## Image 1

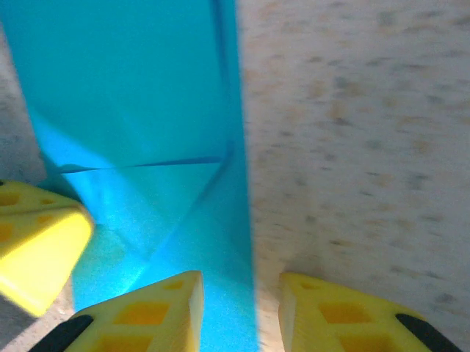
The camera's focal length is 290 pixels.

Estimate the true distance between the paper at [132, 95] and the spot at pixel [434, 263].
approx. 4.1 inches

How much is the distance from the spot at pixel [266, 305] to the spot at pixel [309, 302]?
approx. 1.2 inches

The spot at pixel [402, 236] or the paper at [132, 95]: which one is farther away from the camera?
the paper at [132, 95]

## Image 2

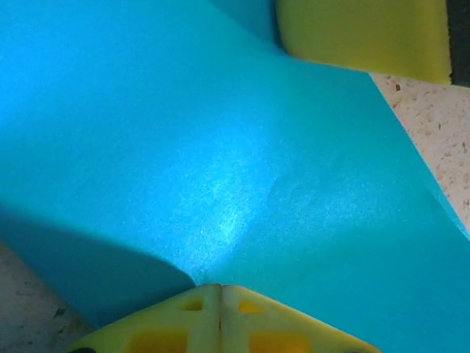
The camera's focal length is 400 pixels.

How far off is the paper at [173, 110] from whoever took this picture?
approx. 3.5 inches

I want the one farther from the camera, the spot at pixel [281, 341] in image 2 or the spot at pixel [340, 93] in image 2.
the spot at pixel [340, 93] in image 2

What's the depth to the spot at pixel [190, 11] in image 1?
approx. 3.3 inches

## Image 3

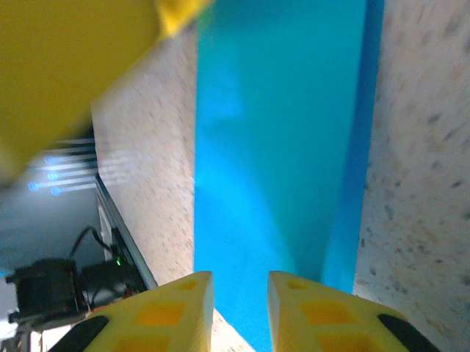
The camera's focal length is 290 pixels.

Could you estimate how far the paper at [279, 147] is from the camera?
approx. 4.4 inches

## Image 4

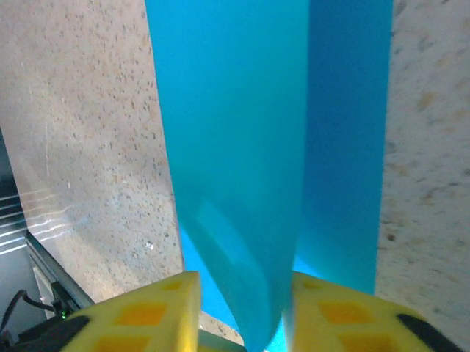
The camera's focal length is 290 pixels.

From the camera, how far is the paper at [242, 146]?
approx. 4.4 inches

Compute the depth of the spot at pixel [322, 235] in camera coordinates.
approx. 3.8 inches

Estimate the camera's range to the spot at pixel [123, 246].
approx. 8.9 inches

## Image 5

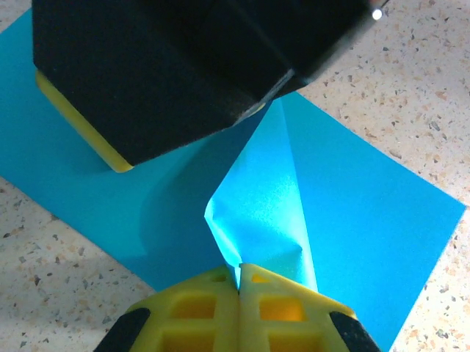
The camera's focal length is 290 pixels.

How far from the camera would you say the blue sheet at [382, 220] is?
approx. 4.7 inches

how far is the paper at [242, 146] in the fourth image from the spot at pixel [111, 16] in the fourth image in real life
approx. 4.5 inches

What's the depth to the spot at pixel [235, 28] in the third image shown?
approx. 4.9 inches

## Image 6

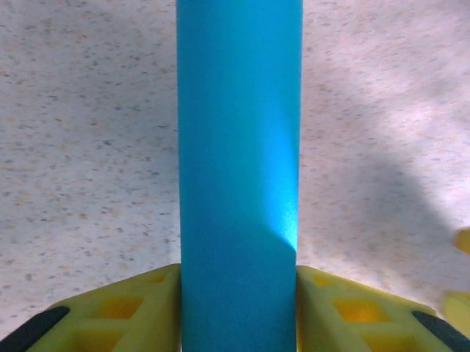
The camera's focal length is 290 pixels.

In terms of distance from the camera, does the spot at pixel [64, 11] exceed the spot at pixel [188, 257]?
yes

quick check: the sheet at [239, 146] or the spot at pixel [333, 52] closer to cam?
the sheet at [239, 146]

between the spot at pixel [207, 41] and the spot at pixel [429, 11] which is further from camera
the spot at pixel [429, 11]

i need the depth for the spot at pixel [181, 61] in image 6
approx. 3.1 inches

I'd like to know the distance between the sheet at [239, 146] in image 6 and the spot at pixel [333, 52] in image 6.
approx. 9.3 inches

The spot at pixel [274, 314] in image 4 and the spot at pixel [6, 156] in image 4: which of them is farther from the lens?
the spot at pixel [6, 156] in image 4

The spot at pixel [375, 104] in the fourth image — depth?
approx. 3.0 inches

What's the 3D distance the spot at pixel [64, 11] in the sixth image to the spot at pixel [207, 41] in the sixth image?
approx. 7.4 inches

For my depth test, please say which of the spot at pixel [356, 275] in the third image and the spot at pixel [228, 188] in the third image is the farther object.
the spot at pixel [228, 188] in the third image

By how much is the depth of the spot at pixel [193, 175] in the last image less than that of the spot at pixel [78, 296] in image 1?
2.7 inches

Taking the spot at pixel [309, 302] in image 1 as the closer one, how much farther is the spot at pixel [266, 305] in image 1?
approx. 1.0 inches

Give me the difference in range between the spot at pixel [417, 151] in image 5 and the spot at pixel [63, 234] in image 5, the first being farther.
approx. 1.0 inches

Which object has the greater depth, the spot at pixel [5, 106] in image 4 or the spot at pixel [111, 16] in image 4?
the spot at pixel [5, 106] in image 4

